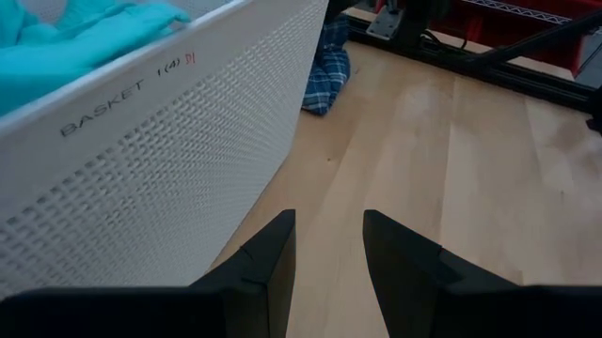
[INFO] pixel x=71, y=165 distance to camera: 4 inches
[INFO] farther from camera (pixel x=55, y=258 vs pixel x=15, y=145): pixel x=55, y=258
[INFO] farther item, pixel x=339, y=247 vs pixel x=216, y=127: pixel x=339, y=247
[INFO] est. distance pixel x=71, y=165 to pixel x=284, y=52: 7 inches
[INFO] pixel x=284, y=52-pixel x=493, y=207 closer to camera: pixel x=284, y=52
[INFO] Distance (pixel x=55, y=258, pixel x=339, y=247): 9 inches
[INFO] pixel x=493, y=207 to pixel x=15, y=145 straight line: 17 inches
